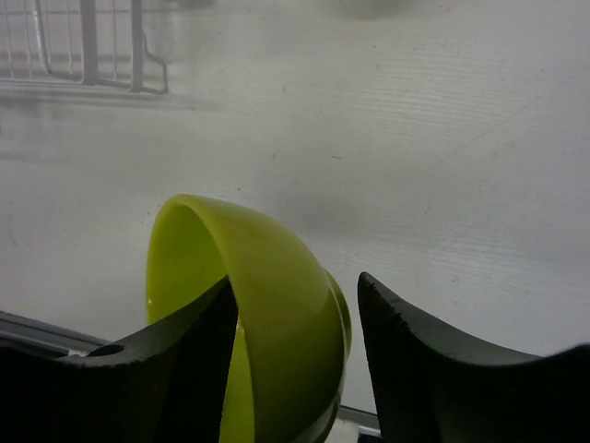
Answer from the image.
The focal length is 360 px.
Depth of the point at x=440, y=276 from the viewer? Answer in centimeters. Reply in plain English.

The camera sees the point at x=440, y=276 at a depth of 34.6 centimeters.

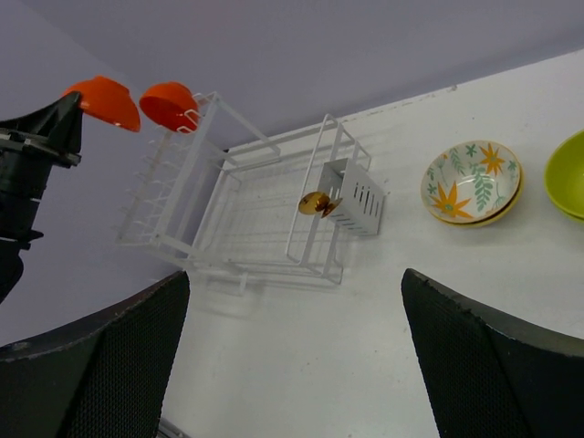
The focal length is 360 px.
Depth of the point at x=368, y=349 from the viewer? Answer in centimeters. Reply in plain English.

The camera sees the point at x=368, y=349 at a depth of 51.8 centimeters.

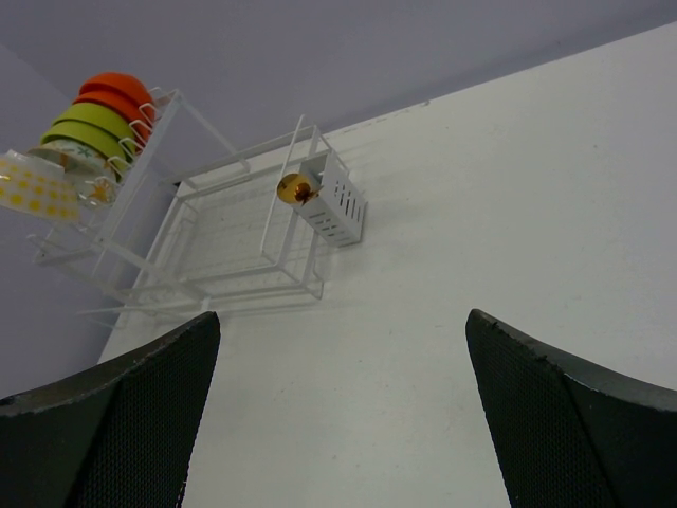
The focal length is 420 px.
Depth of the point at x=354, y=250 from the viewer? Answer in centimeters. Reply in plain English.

The camera sees the point at x=354, y=250 at a depth of 63.4 centimeters.

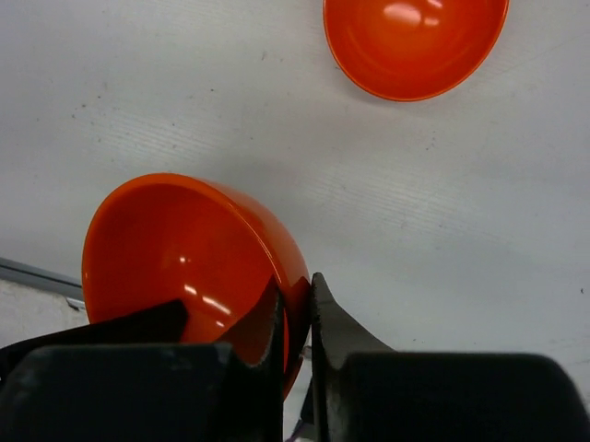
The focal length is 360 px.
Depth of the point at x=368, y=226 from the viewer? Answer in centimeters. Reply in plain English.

The camera sees the point at x=368, y=226 at a depth of 33.7 centimeters.

